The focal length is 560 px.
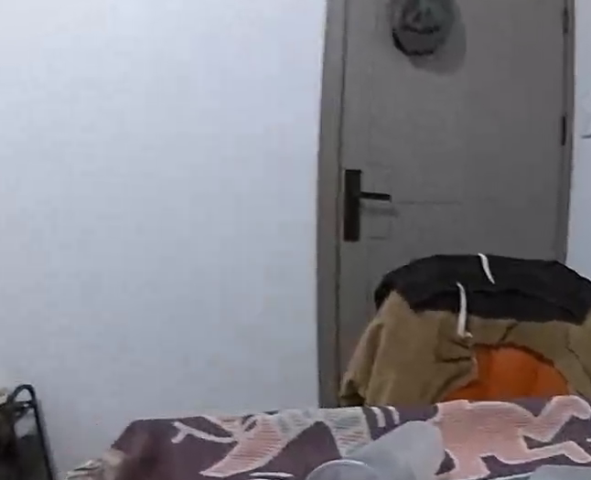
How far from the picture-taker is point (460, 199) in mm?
1875

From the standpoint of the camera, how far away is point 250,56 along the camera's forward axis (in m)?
1.82

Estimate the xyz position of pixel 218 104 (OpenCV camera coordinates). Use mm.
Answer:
(-264, -454, 1822)

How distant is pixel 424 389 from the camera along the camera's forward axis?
1167 mm

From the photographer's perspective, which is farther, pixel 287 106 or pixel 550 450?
pixel 287 106

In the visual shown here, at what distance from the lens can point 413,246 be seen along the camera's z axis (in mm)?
1873

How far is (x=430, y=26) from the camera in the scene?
1.72 m

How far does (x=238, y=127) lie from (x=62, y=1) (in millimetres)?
839

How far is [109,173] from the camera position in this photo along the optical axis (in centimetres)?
181.1

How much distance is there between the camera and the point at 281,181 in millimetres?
1845

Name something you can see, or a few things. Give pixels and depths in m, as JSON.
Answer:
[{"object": "grey door", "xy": [441, 147], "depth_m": 1.861}]

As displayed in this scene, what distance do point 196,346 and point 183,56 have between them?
970 millimetres

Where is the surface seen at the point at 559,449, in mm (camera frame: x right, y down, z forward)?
(298, 230, 555)

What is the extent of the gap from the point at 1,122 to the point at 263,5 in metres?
0.95

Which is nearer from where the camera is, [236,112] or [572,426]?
[572,426]

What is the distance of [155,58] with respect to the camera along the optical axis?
5.912 ft

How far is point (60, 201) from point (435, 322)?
130.6 centimetres
